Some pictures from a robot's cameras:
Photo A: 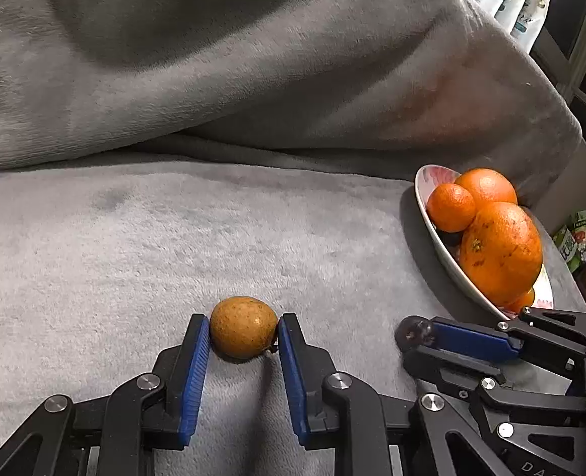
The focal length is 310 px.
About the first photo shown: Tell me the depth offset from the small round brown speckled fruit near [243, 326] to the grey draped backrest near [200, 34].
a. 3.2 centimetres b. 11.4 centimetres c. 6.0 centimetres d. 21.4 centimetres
a
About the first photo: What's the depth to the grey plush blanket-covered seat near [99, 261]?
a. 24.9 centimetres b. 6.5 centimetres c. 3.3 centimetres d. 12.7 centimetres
d
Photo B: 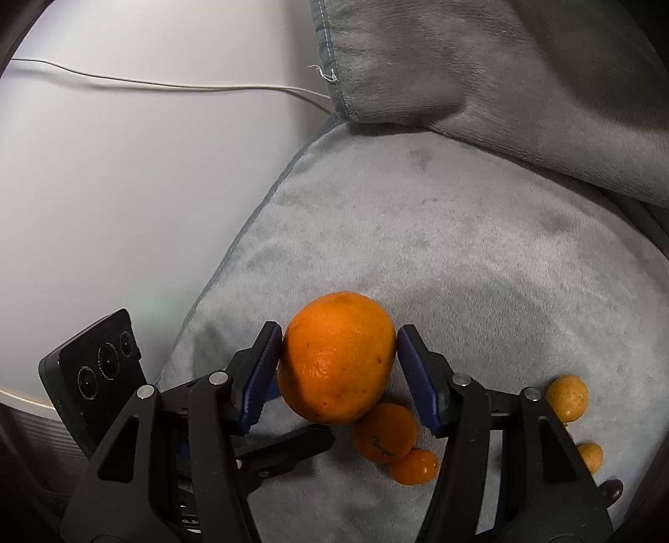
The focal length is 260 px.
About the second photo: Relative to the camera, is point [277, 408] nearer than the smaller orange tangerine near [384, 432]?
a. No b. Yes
a
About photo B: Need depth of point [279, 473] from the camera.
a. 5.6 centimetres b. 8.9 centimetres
b
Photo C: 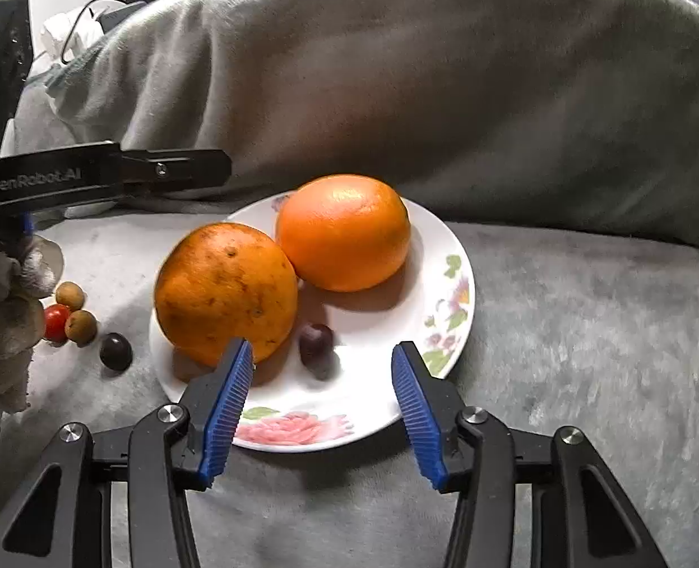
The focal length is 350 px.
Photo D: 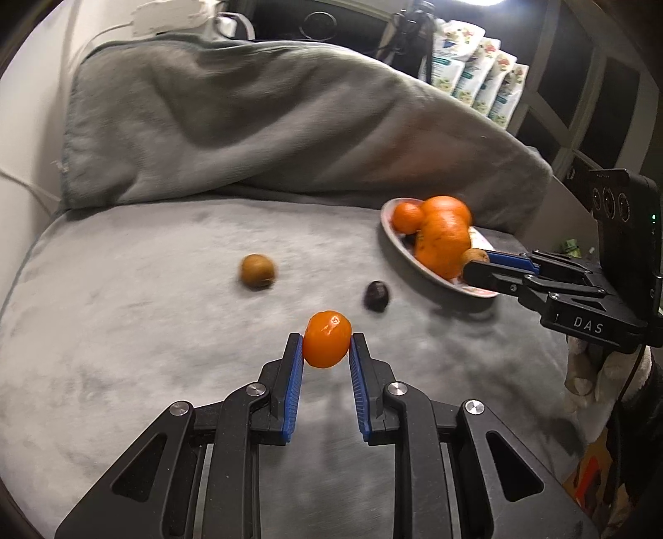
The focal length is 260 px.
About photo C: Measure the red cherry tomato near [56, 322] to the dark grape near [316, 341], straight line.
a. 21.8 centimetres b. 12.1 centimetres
a
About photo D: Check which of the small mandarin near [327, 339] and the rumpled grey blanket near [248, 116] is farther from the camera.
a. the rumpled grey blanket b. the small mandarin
a
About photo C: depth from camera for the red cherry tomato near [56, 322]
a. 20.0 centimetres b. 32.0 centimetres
a
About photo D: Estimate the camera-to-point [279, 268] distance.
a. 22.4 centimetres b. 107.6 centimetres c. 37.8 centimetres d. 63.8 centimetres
a
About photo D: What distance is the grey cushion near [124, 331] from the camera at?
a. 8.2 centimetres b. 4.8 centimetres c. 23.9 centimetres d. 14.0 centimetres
d
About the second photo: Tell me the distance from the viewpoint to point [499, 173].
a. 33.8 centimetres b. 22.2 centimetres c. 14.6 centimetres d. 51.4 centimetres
c
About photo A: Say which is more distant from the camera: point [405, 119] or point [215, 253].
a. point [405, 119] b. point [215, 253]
a
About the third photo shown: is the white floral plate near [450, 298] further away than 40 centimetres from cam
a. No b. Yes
a
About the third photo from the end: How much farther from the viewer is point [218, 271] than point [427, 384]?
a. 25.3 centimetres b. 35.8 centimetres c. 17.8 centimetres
c
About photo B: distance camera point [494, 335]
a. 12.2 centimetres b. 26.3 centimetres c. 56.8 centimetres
a
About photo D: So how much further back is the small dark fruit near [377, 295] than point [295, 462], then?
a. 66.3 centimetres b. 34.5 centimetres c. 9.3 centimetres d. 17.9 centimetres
c
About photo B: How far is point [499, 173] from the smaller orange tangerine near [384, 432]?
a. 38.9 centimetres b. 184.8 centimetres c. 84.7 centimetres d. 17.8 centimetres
d
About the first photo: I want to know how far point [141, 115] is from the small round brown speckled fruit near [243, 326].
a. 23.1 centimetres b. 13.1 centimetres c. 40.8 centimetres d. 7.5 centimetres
b
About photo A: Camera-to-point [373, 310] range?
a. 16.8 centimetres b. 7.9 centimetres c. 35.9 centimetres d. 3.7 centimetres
a
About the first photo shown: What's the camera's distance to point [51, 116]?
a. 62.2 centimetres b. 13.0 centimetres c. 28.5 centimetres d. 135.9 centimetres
b
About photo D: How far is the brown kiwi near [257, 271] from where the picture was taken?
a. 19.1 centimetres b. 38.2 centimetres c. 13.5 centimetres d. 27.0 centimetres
a
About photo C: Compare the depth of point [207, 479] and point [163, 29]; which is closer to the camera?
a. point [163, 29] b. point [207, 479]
b
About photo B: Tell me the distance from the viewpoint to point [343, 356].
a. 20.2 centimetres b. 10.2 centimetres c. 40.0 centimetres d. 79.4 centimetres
b
